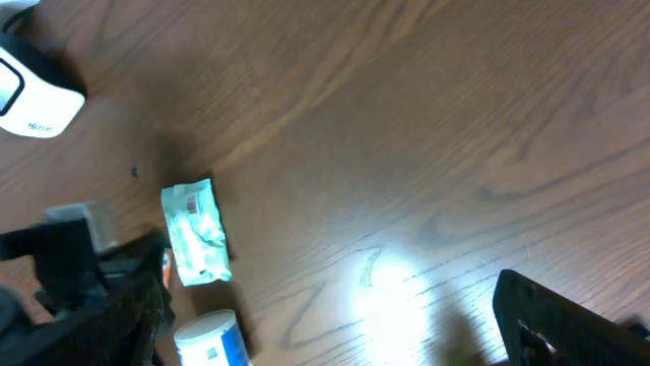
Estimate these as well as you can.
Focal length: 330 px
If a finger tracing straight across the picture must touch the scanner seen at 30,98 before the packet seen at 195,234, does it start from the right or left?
Left.
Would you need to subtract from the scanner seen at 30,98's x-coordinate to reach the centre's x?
No.
